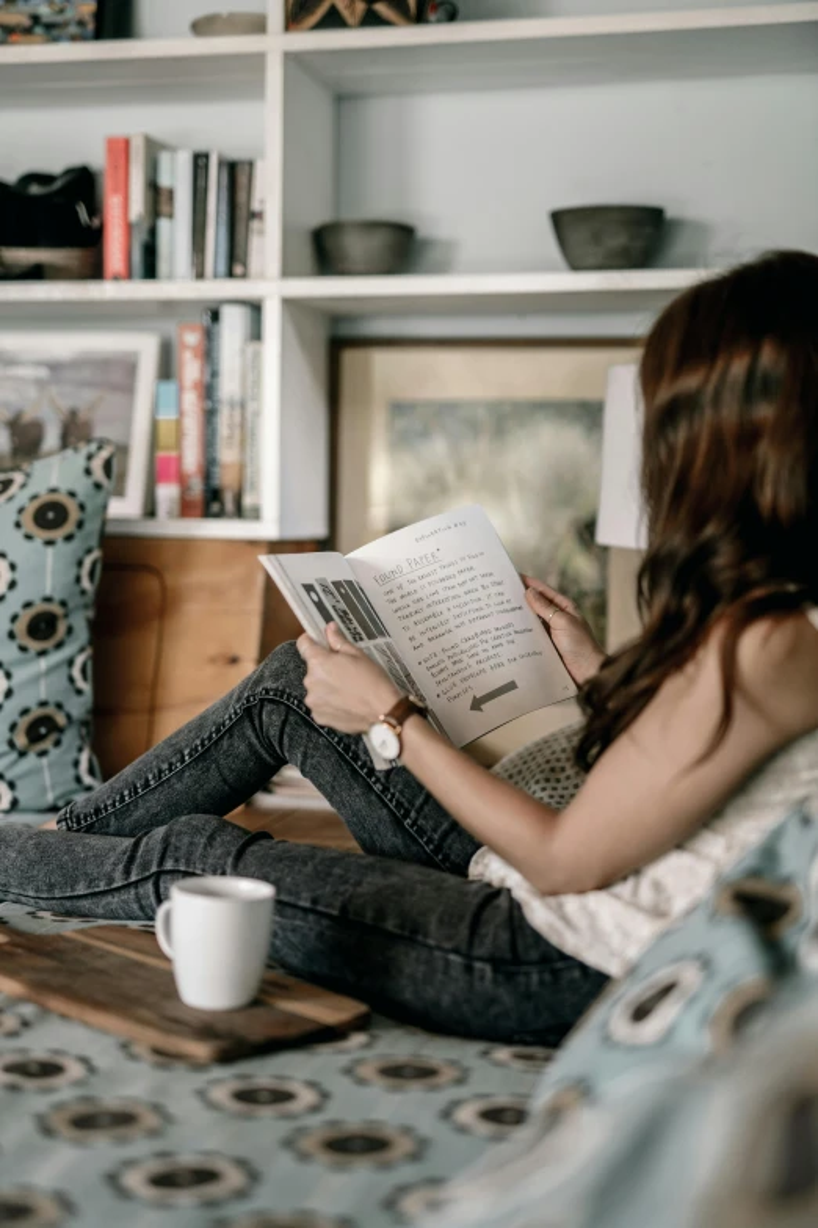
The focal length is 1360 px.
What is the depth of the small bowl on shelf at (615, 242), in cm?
185.0
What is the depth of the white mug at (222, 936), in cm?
98.4
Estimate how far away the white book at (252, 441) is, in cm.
196.6
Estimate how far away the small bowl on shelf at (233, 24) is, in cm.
194.2
